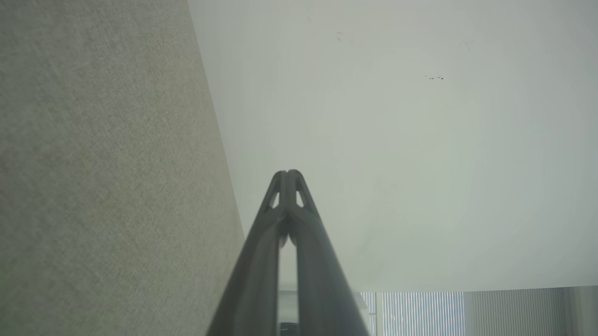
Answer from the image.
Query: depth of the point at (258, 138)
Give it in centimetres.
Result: 67.2
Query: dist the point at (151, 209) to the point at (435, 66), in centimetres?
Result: 66.4
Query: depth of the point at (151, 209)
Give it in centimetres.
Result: 20.7
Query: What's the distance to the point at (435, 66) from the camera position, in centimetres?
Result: 56.7
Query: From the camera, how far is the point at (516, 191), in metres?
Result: 0.767
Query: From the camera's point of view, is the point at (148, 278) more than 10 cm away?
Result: Yep
